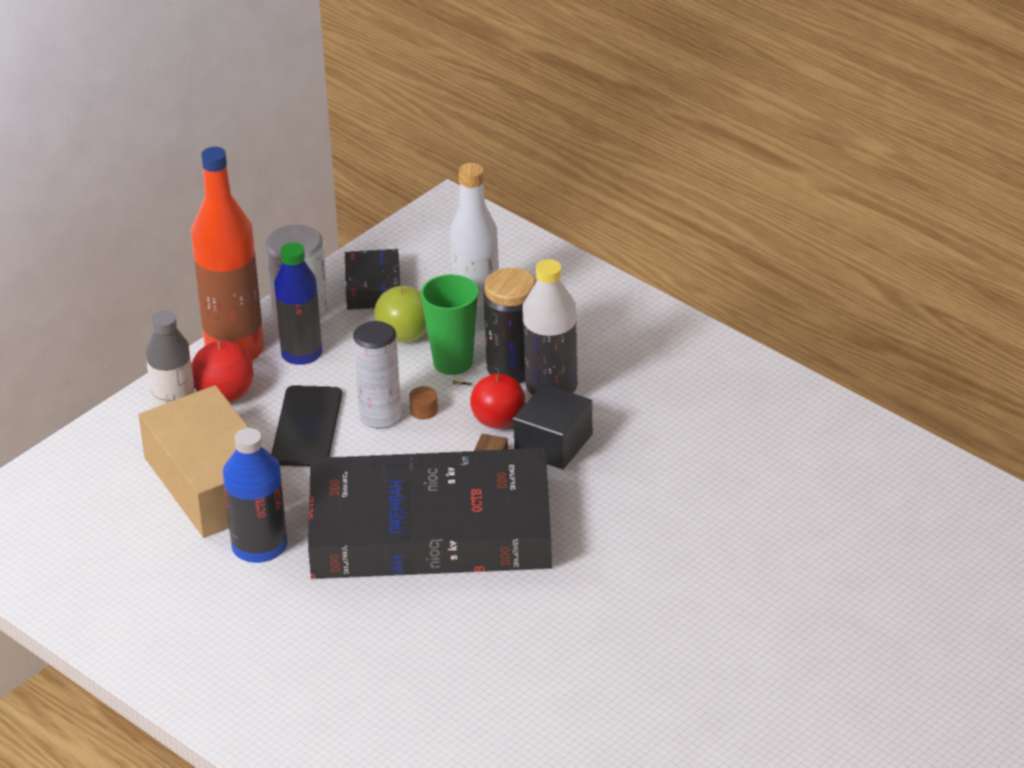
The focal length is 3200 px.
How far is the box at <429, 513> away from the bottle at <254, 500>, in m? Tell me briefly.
Measured point to point, the box at <429, 513> and the bottle at <254, 500> are 0.21 m apart.
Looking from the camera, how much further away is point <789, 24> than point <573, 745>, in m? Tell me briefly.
The difference in camera distance, point <789, 24> minus point <573, 745>, is 2.24 m.
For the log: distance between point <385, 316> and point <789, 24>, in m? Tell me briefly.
In the real scene, point <385, 316> and point <789, 24> are separated by 1.93 m, point to point.
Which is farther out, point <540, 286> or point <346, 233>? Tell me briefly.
Between point <540, 286> and point <346, 233>, the object deeper in the scene is point <346, 233>.
